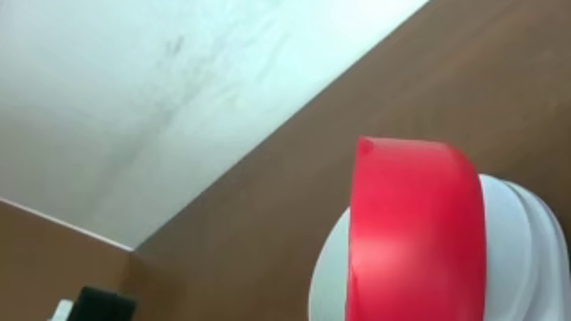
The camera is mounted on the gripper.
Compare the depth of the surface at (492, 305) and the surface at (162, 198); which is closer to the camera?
surface at (492, 305)
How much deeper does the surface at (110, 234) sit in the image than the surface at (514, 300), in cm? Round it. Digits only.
84
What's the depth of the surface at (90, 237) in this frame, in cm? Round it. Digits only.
114
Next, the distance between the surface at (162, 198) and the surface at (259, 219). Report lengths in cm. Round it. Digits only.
33
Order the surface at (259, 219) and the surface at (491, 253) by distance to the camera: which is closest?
surface at (491, 253)
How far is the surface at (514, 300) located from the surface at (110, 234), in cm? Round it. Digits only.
95
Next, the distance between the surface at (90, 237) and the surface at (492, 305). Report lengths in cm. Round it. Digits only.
97
